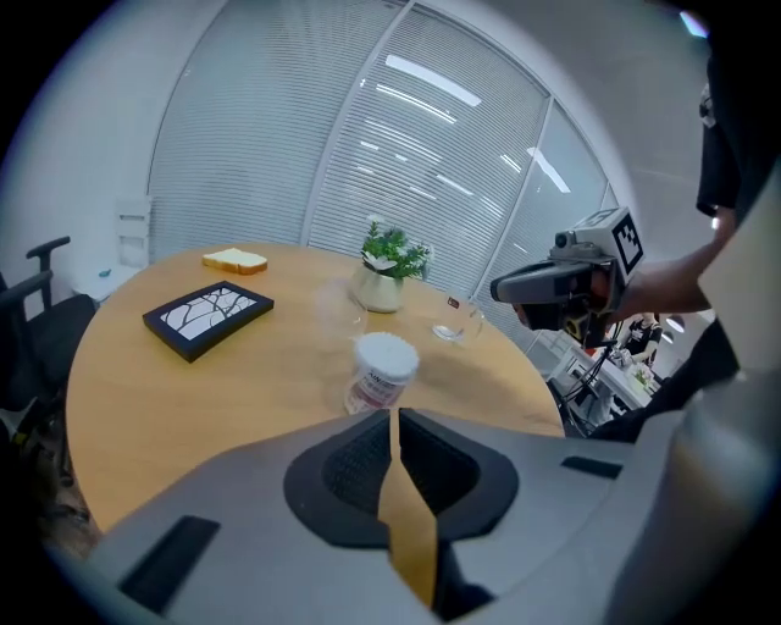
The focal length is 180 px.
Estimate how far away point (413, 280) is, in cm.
83.2
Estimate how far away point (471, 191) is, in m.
0.870
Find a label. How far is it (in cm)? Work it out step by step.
Location: (374, 392)
Endpoints: (350, 386), (390, 405)
Apparent span = sqrt((390 - 350)^2 + (405 - 386)^2) = 44 px
True span: about 3.7 cm
Distance = focal length * true span / apparent span = 180 * 3.7 / 44 = 15.1 cm
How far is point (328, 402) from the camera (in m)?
0.165
